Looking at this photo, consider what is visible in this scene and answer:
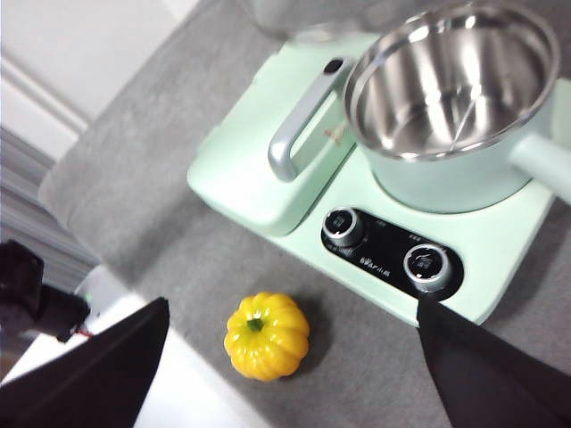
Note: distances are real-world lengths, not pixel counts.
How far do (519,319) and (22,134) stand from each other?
1.58 metres

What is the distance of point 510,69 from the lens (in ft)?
1.01

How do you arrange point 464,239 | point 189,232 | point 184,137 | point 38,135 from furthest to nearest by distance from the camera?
point 38,135 > point 184,137 > point 189,232 > point 464,239

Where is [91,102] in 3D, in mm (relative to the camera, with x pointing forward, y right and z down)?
(1442, -717, -392)

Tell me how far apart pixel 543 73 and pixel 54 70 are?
1.47 meters

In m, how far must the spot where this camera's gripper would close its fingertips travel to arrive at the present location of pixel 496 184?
0.24

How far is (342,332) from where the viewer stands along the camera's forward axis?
0.39 meters

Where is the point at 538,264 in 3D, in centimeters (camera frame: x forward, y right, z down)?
(34.4, 20.9, 4.4)

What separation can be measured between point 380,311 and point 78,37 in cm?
136.5

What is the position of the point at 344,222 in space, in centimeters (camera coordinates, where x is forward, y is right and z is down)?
(35.8, 4.7, 0.9)

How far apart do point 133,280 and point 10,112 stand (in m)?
1.14

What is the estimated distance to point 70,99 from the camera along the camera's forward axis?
140.4 centimetres

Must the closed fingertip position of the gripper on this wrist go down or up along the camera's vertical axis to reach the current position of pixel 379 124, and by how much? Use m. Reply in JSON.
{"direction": "up", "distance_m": 0.109}

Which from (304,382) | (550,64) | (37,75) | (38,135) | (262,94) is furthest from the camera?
(38,135)

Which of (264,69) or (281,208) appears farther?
(264,69)

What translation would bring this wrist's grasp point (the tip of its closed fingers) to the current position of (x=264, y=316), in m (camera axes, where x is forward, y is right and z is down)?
(0.255, -0.027, 0.068)

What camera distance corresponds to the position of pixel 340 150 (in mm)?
409

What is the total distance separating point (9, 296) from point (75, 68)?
3.700 feet

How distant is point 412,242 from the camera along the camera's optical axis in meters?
0.34

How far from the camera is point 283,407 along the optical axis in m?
0.38

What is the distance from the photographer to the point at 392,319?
0.38m

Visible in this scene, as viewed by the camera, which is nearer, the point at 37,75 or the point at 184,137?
the point at 184,137

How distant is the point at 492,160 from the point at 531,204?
6.9 centimetres

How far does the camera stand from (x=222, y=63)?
2.398 feet

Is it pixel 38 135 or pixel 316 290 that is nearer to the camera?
pixel 316 290

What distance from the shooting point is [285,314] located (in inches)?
14.72

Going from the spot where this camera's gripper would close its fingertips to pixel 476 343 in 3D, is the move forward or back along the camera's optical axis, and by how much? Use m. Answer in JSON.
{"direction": "back", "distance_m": 0.033}
